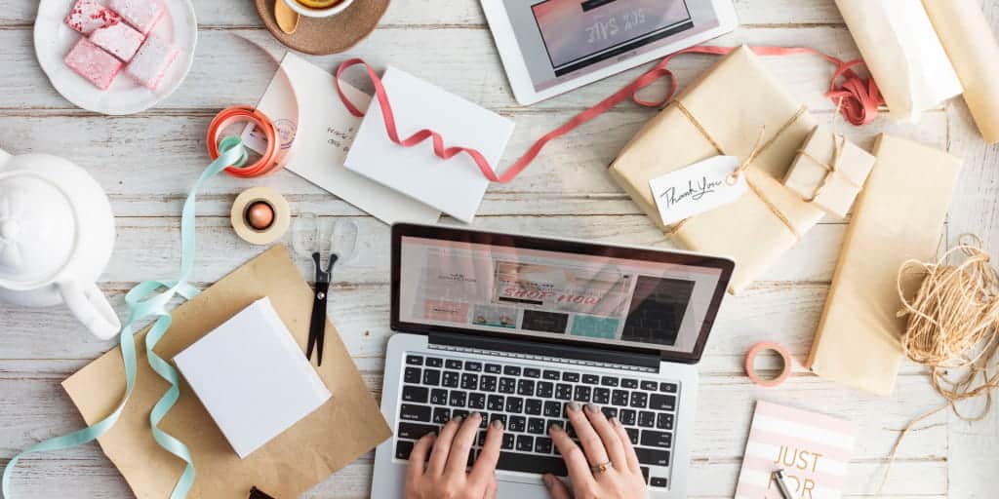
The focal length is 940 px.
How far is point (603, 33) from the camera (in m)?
0.94
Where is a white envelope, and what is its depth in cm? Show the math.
Position in the image: (332, 139)
Edges: (278, 70), (396, 221)
Size in the image = sqrt((396 - 278)**2 + (221 - 70)**2) = 192 px
True size ~ 19.5 cm
Distance = focal length * true size / size in the image = 940 * 19.5 / 192 = 95.5 cm
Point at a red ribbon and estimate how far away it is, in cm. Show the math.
Position in the image: (845, 94)
Edges: (354, 114), (873, 82)
Size in the image = sqrt((873 - 354)**2 + (114 - 82)**2) = 520 px
True size ~ 52.5 cm
Distance = focal length * true size / size in the image = 940 * 52.5 / 520 = 94.9 cm
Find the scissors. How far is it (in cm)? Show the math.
Position in the image: (337, 253)
Edges: (317, 364), (319, 219)
Size in the image = sqrt((319 - 317)**2 + (364 - 219)**2) = 145 px
True size ~ 14.6 cm
Distance = focal length * true size / size in the image = 940 * 14.6 / 145 = 94.6 cm
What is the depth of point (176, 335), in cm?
95.1
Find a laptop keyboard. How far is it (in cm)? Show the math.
Position in the image: (534, 409)
Edges: (402, 396), (673, 423)
Size in the image = sqrt((673 - 402)**2 + (423 - 396)**2) = 272 px
True size ~ 27.3 cm
Distance = focal length * true size / size in the image = 940 * 27.3 / 272 = 94.3 cm
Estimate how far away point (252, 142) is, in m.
0.95
